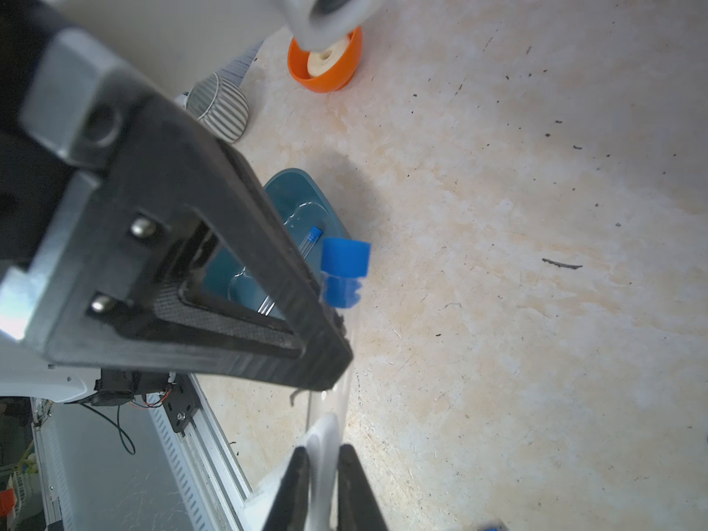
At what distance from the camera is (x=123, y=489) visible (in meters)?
0.495

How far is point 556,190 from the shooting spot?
308 millimetres

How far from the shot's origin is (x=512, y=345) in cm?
29.6

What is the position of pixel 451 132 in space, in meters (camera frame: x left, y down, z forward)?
(-0.110, -0.141, 0.365)

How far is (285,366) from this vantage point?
0.084 metres

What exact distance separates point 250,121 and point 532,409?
55.7 centimetres

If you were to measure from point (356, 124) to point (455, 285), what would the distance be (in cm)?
24.8

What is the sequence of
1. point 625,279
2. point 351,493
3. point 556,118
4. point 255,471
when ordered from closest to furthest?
1. point 351,493
2. point 625,279
3. point 556,118
4. point 255,471

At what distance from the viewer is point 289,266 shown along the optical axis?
7.6 centimetres

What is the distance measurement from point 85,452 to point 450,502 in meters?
0.753

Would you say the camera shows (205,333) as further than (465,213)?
No

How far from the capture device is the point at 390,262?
1.197ft

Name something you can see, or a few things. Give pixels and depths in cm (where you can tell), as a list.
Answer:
- white wipe [322,452]: 8.5 cm
- orange bowl [325,69]: 41.5 cm
- striped mug [220,109]

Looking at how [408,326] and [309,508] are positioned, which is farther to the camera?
[408,326]

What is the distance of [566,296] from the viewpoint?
28.7 cm

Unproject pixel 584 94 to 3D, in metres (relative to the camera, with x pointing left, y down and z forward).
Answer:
(-0.216, -0.151, 0.316)

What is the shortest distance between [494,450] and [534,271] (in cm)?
16.0

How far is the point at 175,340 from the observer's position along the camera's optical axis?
7.2cm
